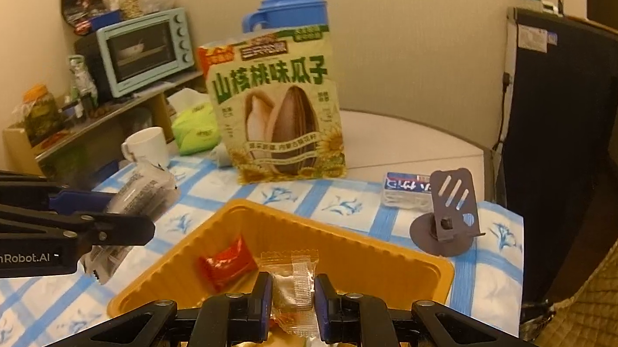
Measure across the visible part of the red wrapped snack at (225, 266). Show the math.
True span ≈ 6.3 cm
Edge pixels: (203, 279), (250, 252)
Apparent span = sqrt((250 - 203)^2 + (279 - 252)^2) = 54 px
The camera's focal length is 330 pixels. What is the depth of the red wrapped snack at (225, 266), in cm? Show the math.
Depth = focal length * true span / apparent span = 330 * 6.3 / 54 = 38.5 cm
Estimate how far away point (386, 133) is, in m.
0.671
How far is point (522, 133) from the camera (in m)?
0.626
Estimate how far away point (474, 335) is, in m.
0.070
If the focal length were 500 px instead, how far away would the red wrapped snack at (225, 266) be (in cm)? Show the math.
Depth = focal length * true span / apparent span = 500 * 6.3 / 54 = 58.3 cm
